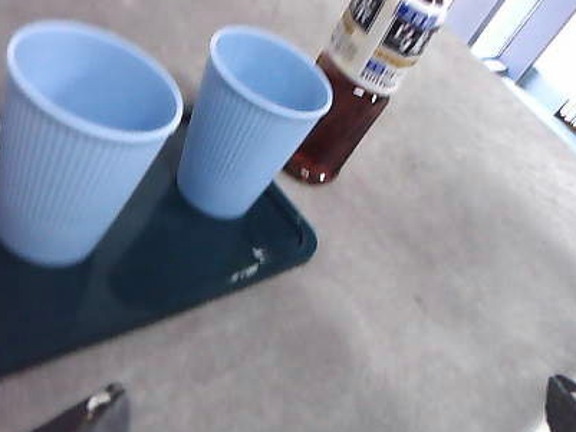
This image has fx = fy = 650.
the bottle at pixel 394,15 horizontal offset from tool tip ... Right 3.6 centimeters
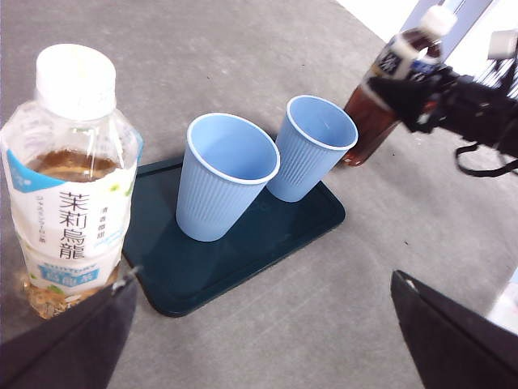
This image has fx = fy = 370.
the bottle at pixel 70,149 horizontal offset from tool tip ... Left 9.0 centimeters
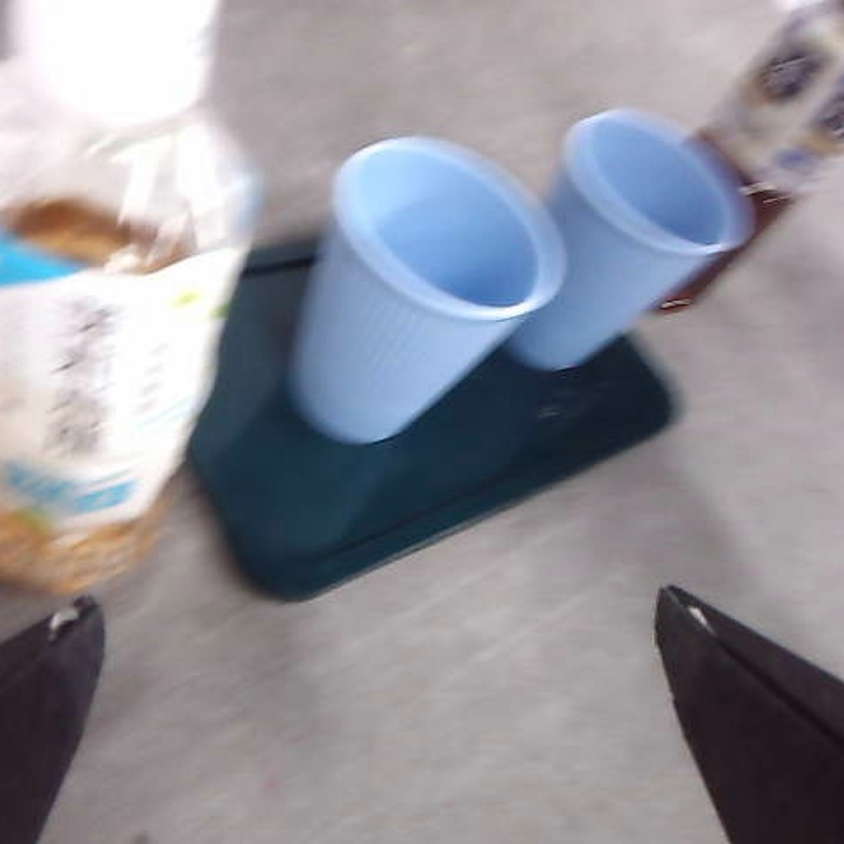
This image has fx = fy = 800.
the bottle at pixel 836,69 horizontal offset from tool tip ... Right 20.3 centimeters
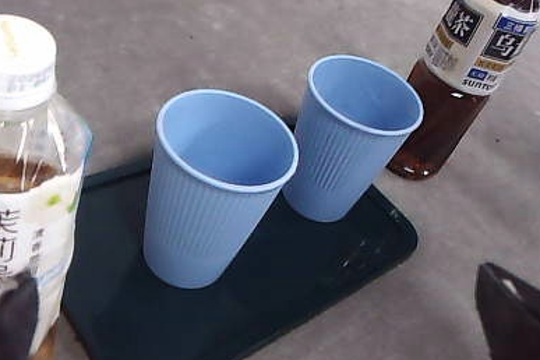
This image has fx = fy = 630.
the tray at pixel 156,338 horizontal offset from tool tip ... Left 6.2 centimeters
